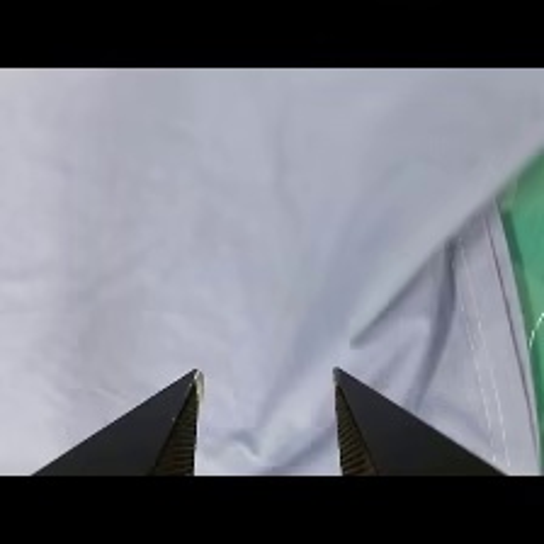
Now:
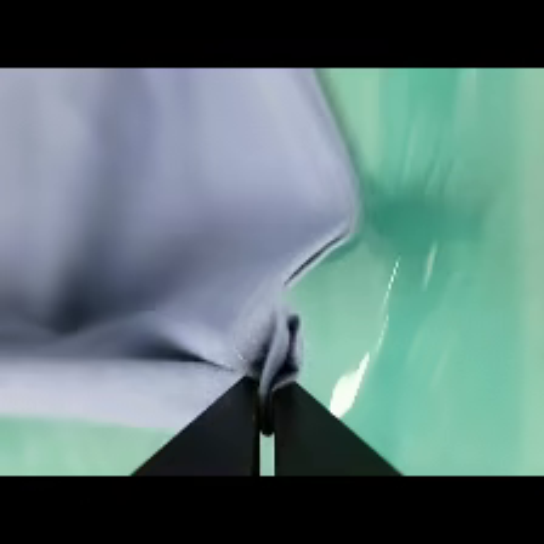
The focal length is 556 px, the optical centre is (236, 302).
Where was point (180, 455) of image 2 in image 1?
on the gripper
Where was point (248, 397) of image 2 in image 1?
on the gripper
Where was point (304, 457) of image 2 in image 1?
on the gripper
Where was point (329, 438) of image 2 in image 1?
on the gripper
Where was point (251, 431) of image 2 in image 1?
on the gripper
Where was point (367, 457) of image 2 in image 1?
on the gripper
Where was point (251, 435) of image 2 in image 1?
on the gripper
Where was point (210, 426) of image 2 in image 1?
on the gripper
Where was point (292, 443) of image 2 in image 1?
on the gripper
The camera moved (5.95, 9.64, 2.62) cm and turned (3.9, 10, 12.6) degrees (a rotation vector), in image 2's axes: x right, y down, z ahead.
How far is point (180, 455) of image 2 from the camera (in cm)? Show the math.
Same point in image 1: it moves with the camera, so can't triangulate
Estimated depth ≈ 11.0 cm
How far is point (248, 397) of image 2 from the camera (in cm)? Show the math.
Same point in image 1: it moves with the camera, so can't triangulate
Estimated depth ≈ 14.3 cm
